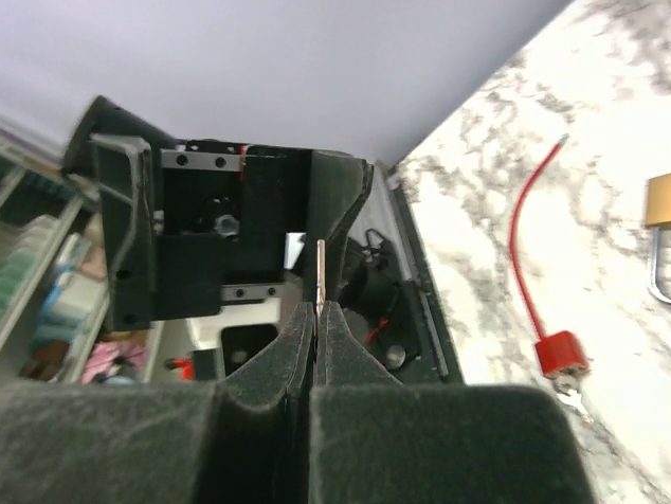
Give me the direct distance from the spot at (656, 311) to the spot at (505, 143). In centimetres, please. 27.8 centimetres
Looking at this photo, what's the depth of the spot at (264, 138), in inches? 27.5 inches
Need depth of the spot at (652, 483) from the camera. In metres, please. 0.276 metres
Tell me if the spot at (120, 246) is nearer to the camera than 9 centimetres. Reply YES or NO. NO
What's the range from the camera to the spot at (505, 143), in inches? 20.6 inches
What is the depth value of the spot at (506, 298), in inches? 16.8 inches
